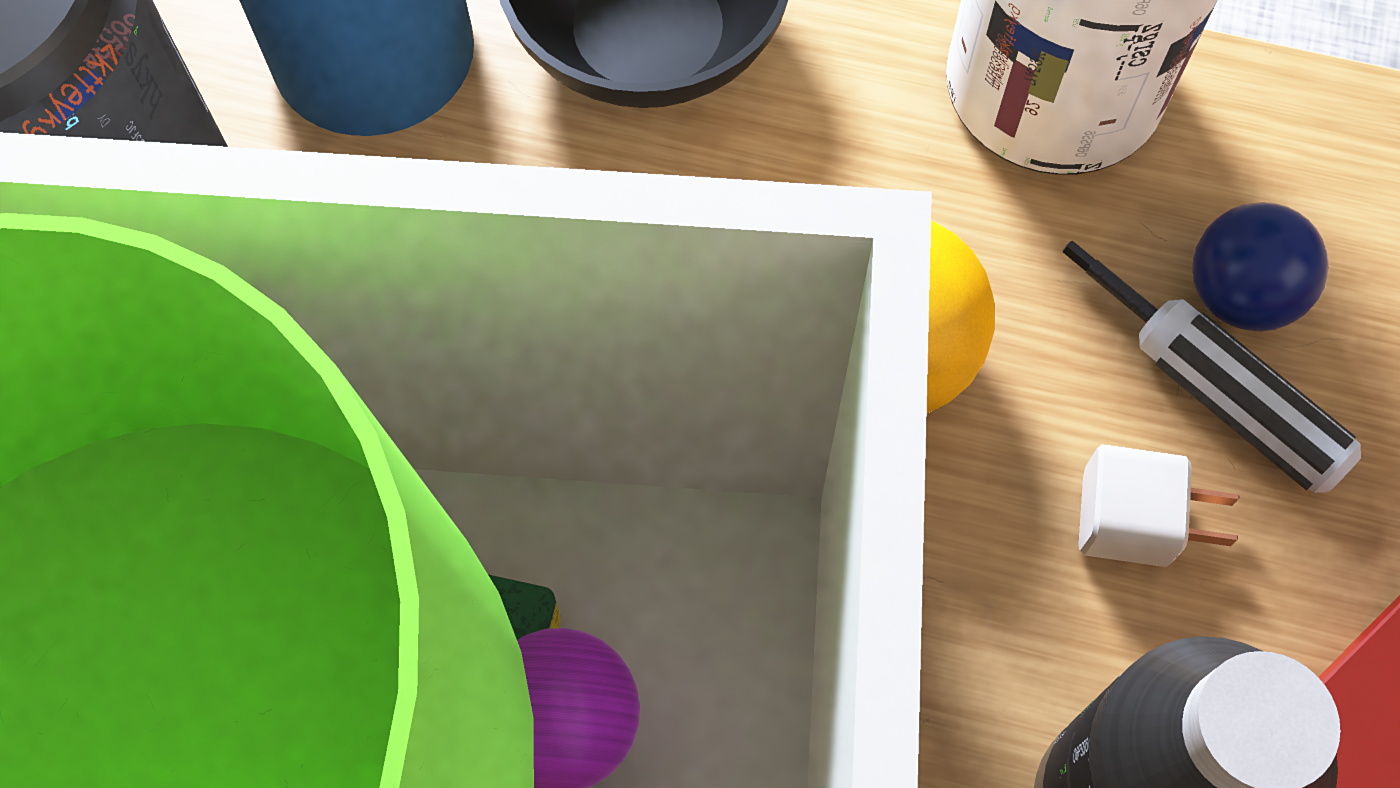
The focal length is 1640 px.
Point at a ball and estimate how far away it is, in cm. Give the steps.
Position in the image: (1260, 266)
Edges: (1193, 266), (1328, 266)
Size in the image = 1328 - 1193 = 135 px
Real size ≈ 3.9 cm
Depth = focal length * real size / size in the image = 1640 * 3.9 / 135 = 47.4 cm
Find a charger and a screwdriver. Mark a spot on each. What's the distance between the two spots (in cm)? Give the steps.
Charger: at (1142, 507), depth ≈ 47.2 cm
Screwdriver: at (1236, 385), depth ≈ 49.1 cm
Offset across the image ≈ 4.9 cm
Depth offset = 49.1 - 47.2 = 1.9 cm
Total distance = sqrt(offset across the image^2 + depth offset^2) = sqrt(4.9^2 + 1.9^2) = 5.3 cm
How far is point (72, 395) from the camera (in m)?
0.356
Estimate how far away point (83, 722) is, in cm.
35.2
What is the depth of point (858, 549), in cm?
32.4
